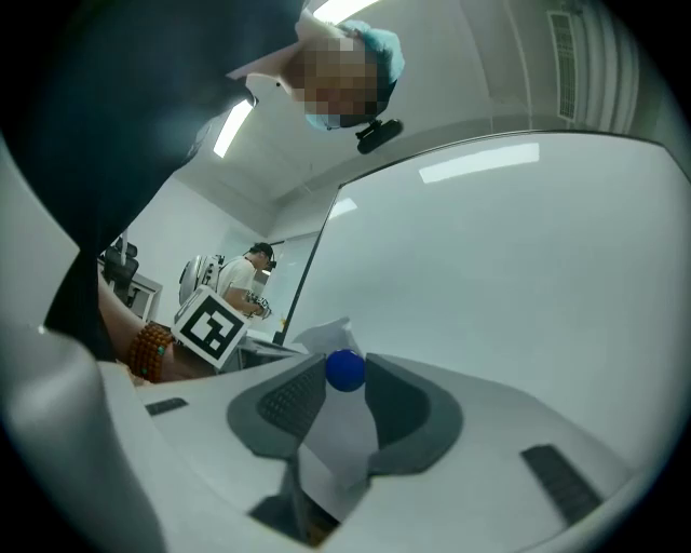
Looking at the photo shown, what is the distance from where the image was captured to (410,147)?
1.590 metres

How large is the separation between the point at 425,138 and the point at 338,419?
8.006 ft

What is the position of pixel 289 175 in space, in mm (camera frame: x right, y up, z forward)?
(-992, 1745, 2583)

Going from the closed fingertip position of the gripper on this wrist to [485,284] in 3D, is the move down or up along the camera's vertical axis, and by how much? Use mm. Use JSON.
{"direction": "up", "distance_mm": 37}

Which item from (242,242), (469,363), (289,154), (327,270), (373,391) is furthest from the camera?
(242,242)

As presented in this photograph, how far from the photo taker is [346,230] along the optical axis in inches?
15.39

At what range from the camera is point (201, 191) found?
2142 mm

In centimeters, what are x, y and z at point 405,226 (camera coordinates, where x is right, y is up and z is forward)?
(11.4, 8.9, 29.4)

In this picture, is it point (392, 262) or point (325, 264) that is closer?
point (392, 262)

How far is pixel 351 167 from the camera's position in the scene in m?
2.077

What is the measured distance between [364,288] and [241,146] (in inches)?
125.39

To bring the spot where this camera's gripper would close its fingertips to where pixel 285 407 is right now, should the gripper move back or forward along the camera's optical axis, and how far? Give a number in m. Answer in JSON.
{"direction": "back", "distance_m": 0.044}

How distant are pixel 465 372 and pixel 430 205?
0.278 metres

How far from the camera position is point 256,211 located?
3100mm

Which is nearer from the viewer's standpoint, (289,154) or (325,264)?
(325,264)

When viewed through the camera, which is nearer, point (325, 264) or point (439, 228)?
point (439, 228)

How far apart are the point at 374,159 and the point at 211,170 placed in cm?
296.7

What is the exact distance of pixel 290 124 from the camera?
1688 millimetres

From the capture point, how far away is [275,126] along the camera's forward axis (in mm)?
1708

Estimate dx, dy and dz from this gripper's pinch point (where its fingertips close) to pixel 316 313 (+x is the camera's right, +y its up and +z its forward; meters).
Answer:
(-0.055, -0.036, 0.240)

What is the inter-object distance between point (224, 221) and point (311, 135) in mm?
2231

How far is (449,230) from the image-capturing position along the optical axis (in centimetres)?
23.8

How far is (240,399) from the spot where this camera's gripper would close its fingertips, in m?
0.069

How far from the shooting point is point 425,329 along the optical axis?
0.685 ft

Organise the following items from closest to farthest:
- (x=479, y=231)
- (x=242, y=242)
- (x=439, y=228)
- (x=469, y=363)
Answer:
(x=469, y=363) → (x=479, y=231) → (x=439, y=228) → (x=242, y=242)

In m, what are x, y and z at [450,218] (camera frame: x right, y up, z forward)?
(0.180, 0.093, 0.243)

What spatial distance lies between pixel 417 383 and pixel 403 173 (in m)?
0.422
